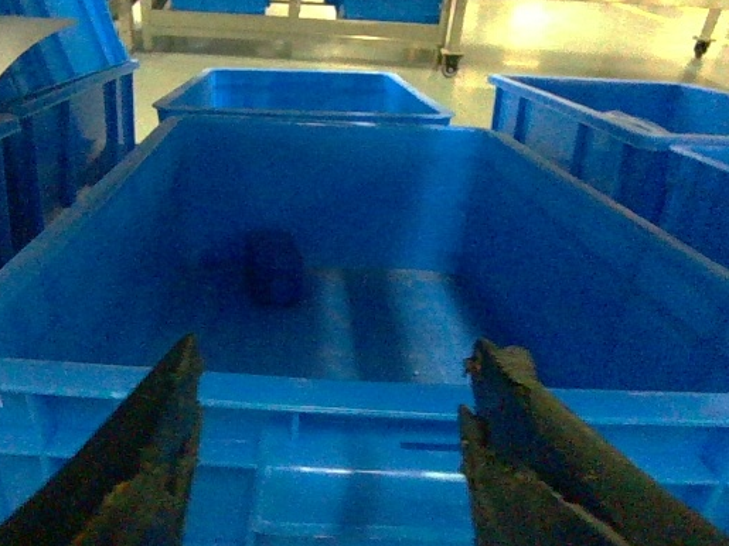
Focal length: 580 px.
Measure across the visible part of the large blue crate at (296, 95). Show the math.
Actual size ≈ 32.0 cm
Opposite edges: (170, 94), (428, 98)
Size in pixels = √((428 - 170)² + (98 - 94)²) = 258 px
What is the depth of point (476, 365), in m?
0.096
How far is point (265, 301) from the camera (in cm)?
53.0
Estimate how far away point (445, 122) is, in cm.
57.7
